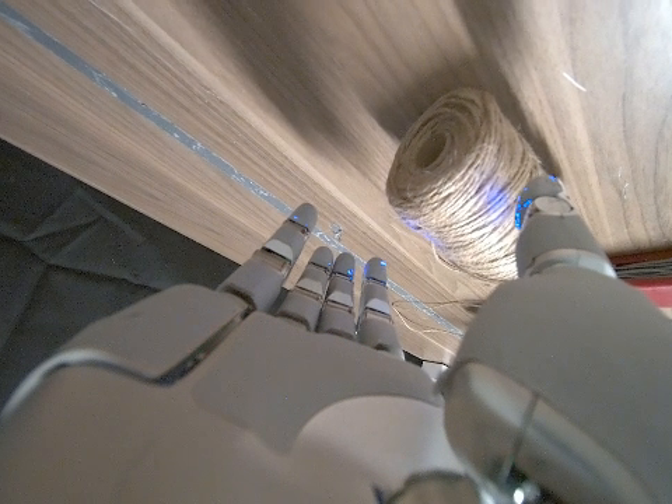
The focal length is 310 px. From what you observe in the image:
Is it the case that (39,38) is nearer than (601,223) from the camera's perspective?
No

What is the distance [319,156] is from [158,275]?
1.217 feet

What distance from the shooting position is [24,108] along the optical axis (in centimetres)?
32.0

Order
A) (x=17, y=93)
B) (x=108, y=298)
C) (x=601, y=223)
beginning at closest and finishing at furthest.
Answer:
(x=601, y=223)
(x=17, y=93)
(x=108, y=298)

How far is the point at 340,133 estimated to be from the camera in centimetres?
21.4

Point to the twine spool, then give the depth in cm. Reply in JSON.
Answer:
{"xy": [464, 171], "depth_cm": 12.8}

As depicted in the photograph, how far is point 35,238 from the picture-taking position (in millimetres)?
421

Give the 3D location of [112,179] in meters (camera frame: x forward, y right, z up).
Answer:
(0.404, -0.268, 0.080)

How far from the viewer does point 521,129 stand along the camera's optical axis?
0.543ft

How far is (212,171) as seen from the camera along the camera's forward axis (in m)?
0.314

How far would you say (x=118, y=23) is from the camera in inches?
7.72

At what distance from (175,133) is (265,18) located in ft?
0.495

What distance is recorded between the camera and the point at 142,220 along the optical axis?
48.6 cm

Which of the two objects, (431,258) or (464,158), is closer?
(464,158)

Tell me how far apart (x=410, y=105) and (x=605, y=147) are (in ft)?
0.352

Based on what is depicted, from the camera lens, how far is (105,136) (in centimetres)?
31.7

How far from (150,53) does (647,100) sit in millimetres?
272

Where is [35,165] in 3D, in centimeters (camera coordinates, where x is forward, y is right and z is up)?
(42.6, -37.2, 9.8)
